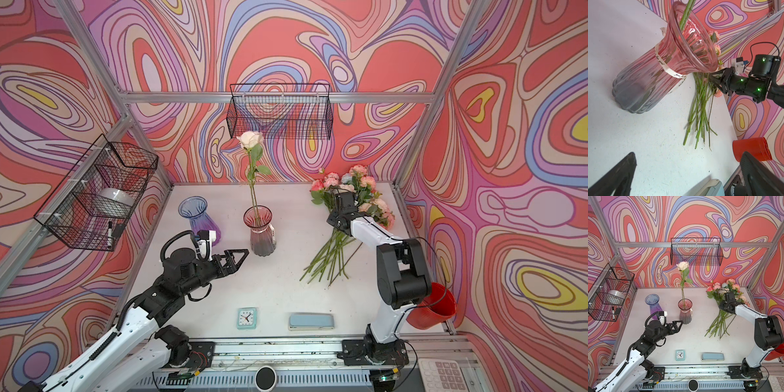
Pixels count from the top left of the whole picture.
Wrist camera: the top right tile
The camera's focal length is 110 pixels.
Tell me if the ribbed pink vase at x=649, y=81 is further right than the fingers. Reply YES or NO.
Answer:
NO.
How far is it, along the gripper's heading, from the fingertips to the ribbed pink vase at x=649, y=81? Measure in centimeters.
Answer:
Approximately 11.7 centimetres.
